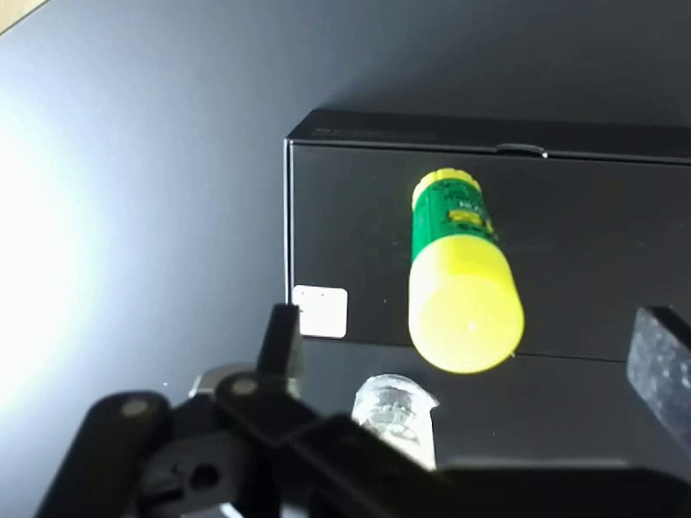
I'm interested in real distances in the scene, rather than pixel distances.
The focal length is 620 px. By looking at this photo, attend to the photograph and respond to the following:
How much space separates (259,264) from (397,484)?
30.1cm

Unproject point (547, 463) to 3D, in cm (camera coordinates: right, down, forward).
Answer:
(13.6, 13.8, 41.3)

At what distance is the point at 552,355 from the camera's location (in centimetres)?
29.2

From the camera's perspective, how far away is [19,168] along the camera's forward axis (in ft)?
1.21

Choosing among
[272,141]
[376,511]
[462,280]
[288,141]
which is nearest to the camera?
[376,511]

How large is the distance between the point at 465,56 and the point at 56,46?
221mm

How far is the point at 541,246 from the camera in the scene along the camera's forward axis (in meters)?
0.27

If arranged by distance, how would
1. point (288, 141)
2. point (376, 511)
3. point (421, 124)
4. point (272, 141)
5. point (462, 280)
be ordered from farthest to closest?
point (272, 141)
point (421, 124)
point (288, 141)
point (462, 280)
point (376, 511)

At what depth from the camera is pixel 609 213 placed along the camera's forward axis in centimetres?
26.1

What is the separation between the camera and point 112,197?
0.37m

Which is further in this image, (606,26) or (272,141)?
(272,141)

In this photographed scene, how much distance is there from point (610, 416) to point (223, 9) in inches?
13.30

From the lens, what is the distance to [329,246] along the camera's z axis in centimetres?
28.3

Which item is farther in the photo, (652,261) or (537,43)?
(537,43)

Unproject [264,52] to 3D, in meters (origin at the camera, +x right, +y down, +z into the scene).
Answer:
(-0.043, -0.110, 0.327)

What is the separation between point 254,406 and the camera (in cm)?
11.0

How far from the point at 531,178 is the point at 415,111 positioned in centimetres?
9.4

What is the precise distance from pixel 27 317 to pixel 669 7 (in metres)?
0.42

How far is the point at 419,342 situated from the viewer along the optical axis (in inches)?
6.81

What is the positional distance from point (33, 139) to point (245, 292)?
151 millimetres

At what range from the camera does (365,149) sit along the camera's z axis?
26.5cm

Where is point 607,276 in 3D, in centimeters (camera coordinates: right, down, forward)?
(11.7, 0.8, 27.3)

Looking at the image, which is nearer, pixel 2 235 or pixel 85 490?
pixel 85 490
